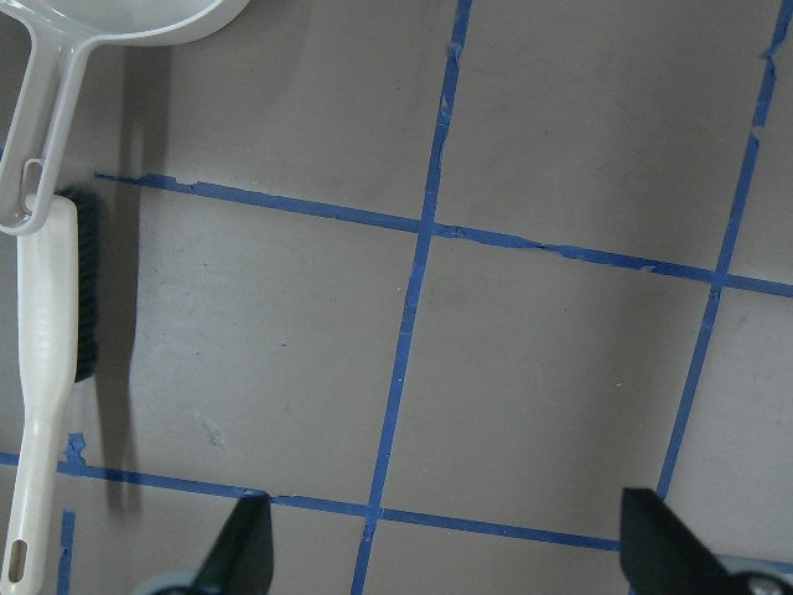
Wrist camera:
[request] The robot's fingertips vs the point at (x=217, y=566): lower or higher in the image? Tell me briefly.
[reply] The robot's fingertips are higher in the image.
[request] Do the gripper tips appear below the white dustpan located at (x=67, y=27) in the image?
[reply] Yes.
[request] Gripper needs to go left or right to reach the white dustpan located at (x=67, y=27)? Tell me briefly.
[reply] Left.
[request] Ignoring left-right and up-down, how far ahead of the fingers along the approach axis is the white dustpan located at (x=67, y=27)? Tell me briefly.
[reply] Estimated 236 mm.
